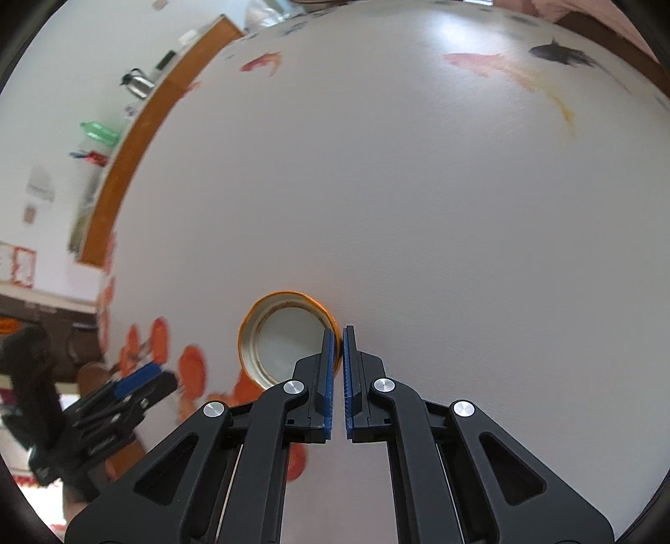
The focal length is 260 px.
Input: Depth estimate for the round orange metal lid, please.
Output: 147 millimetres
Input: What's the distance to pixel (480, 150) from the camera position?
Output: 148 millimetres
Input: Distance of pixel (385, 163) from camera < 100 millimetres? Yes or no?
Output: No
